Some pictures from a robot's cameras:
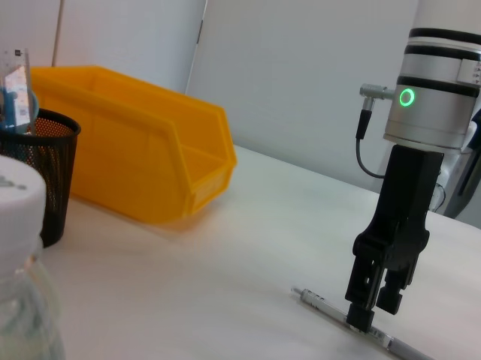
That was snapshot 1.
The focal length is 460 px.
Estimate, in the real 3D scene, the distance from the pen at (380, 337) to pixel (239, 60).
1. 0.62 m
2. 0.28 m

1. 0.62 m

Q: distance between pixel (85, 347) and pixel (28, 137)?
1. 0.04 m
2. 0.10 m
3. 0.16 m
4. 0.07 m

3. 0.16 m

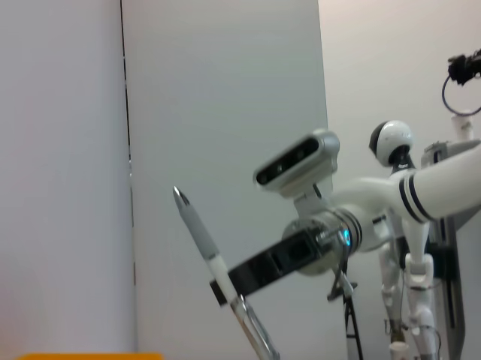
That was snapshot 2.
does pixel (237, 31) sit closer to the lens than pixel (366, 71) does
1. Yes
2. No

1. Yes

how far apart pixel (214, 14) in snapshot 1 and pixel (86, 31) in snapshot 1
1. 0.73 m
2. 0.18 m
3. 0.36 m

3. 0.36 m

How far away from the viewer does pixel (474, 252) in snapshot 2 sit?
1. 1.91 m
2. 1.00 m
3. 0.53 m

1. 1.91 m

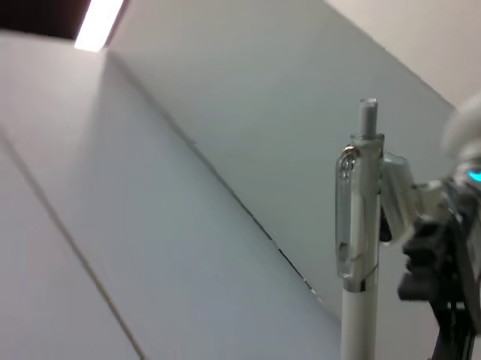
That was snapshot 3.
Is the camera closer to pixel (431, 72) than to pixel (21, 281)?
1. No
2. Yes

1. No

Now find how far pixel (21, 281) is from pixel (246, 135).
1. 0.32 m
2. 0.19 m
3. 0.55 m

3. 0.55 m

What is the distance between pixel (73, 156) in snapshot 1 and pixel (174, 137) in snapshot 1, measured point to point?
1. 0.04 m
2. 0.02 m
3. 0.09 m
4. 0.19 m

3. 0.09 m

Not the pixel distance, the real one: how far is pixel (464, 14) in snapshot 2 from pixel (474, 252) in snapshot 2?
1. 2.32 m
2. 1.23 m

2. 1.23 m

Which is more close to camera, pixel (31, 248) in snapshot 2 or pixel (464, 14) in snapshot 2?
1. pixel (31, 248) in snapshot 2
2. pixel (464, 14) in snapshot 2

1. pixel (31, 248) in snapshot 2

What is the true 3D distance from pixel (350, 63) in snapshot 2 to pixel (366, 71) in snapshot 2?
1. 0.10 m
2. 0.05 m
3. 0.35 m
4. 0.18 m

1. 0.10 m

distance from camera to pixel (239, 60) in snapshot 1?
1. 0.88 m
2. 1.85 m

1. 0.88 m

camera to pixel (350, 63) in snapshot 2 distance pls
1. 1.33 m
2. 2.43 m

2. 2.43 m

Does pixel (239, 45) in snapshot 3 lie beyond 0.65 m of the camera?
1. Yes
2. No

1. Yes

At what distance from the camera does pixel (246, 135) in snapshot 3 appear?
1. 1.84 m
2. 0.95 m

2. 0.95 m

